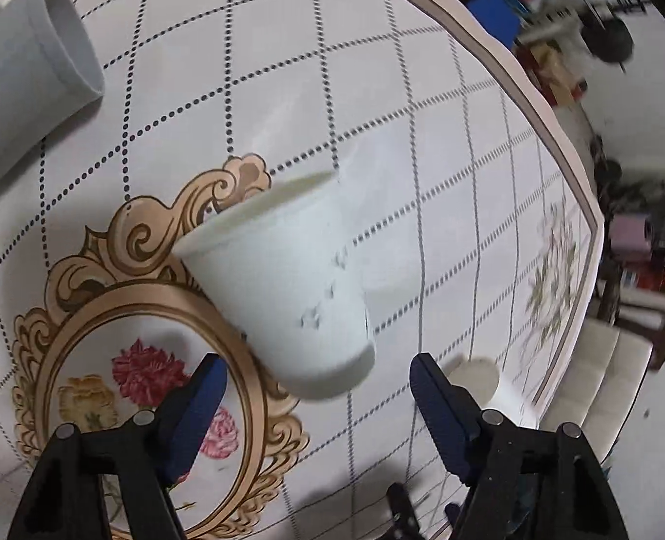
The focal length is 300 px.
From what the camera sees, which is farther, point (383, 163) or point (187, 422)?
point (383, 163)

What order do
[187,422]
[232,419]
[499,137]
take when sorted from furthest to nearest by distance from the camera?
[499,137]
[232,419]
[187,422]

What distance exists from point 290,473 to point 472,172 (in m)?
0.27

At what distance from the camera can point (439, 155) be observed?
0.20m

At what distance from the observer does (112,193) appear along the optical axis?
12.3 cm

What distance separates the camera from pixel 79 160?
11.1cm

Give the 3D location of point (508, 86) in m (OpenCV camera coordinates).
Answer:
(0.178, -0.182, 0.218)

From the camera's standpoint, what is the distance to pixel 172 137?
13.1 centimetres

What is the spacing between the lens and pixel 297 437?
7.33 inches

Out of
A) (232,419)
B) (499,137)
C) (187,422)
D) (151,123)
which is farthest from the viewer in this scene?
(499,137)

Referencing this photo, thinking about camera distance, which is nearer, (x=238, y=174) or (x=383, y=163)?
(x=238, y=174)

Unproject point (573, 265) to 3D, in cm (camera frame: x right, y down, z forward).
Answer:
(33.3, -0.7, 31.1)

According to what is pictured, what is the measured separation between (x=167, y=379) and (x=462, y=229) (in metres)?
0.23

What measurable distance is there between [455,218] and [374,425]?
17.0 centimetres

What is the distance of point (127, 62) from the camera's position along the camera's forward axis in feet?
0.36

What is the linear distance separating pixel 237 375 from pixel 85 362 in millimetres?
97

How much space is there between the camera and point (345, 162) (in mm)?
170

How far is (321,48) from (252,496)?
0.33 metres

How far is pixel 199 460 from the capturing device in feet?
0.53

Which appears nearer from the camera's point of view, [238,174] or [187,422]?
[187,422]

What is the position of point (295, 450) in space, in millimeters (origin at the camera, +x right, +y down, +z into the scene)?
(-25, 131, 187)

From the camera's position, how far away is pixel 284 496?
7.52 inches

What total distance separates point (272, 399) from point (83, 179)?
0.572ft
